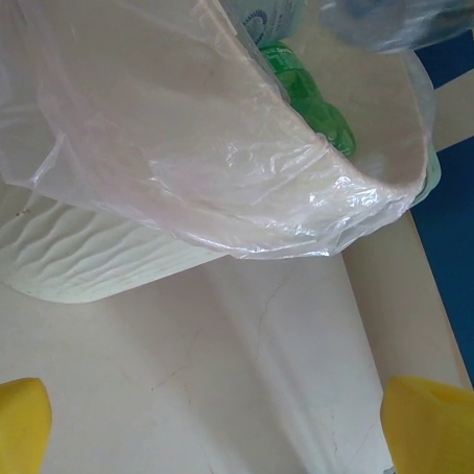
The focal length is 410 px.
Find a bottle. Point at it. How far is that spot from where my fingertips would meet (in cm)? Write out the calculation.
Where the fingertips would meet: at (215, 398), depth ~ 9.4 cm
Bottle: at (320, 115), depth ~ 28.7 cm
Forward = object depth - fingertip depth = 28.7 - 9.4 = 19.3 cm
Right of the fingertips ~ 7.7 cm
Down from the fingertips ~ -12.6 cm
Distance = sqrt(forward**2 + right**2 + down**2) = sqrt(19.3**2 + 7.7**2 + (-12.6)**2) = 24.3 cm
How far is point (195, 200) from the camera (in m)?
0.176
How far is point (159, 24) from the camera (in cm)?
13.1
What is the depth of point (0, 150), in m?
0.169
